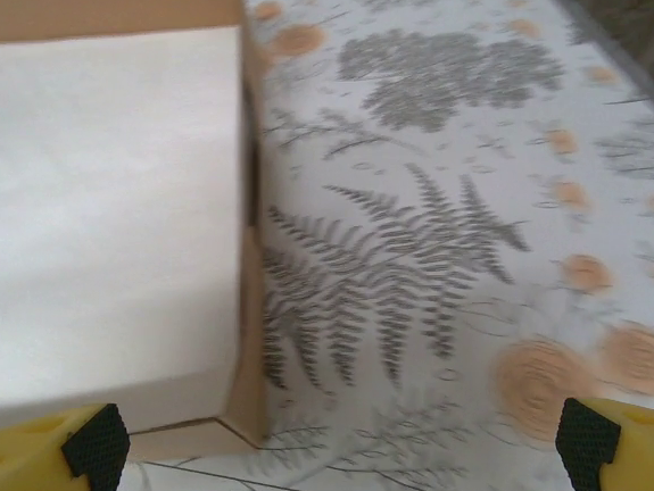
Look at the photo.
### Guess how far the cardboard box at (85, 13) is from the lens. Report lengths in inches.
8.8 in.

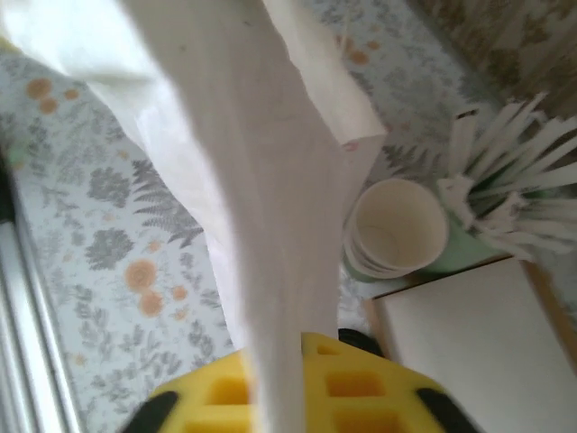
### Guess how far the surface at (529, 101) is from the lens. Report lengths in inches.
21.3 in.

